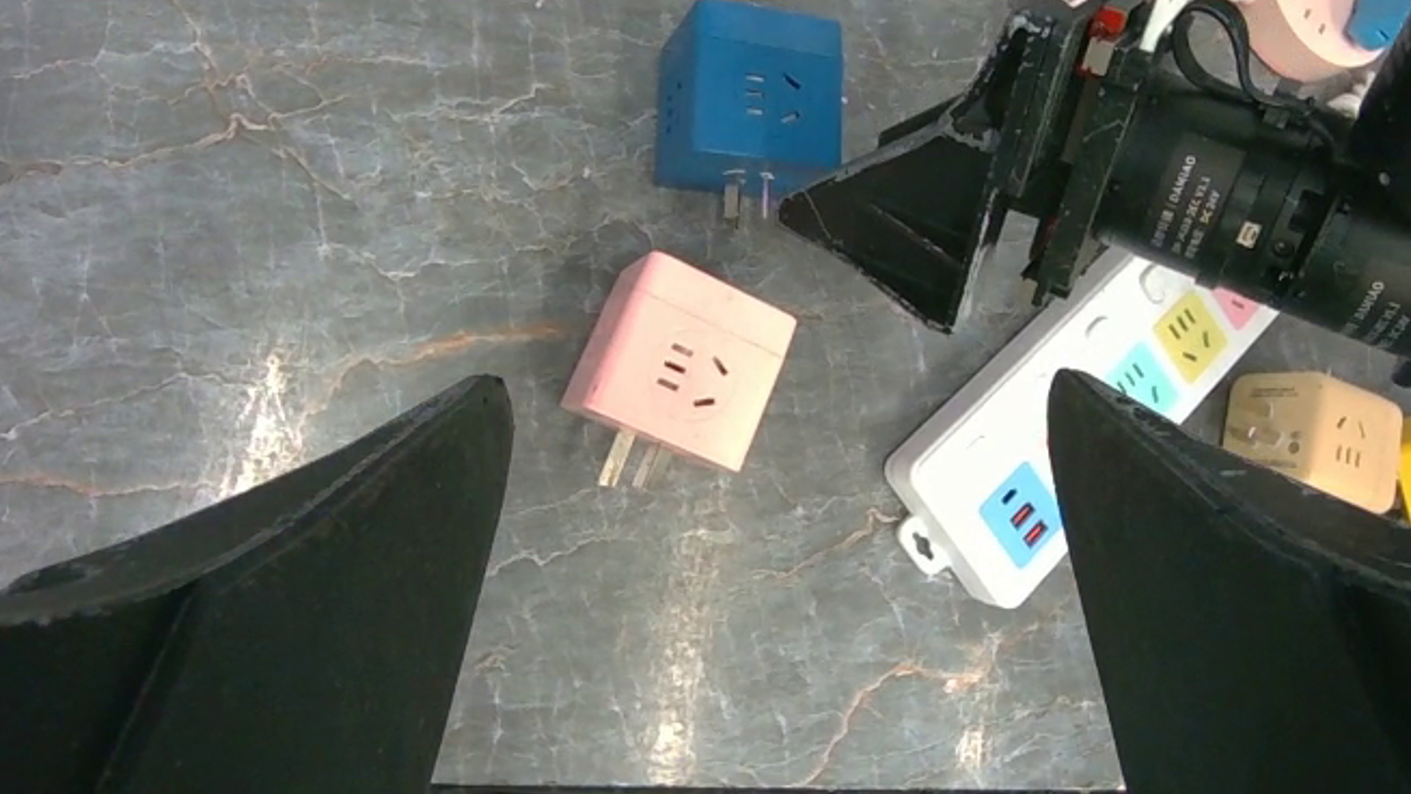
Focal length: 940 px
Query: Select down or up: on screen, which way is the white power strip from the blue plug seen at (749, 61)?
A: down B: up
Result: A
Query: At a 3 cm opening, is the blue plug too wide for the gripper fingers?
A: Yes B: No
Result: A
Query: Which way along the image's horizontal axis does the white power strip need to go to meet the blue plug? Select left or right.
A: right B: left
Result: B
